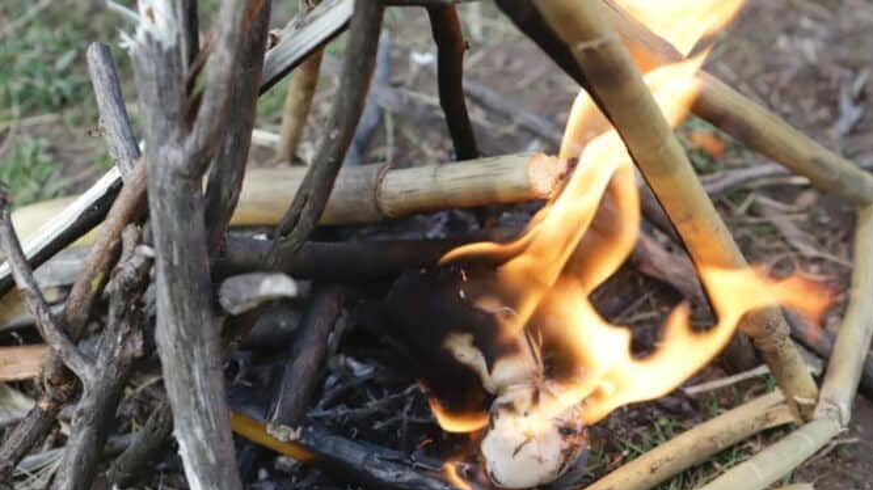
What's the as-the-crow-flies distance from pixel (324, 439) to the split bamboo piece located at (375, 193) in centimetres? About 13.5 cm
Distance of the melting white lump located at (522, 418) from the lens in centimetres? About 74.9 cm
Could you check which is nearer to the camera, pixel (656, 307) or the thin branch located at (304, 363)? The thin branch located at (304, 363)
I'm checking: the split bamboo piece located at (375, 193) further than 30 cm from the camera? Yes
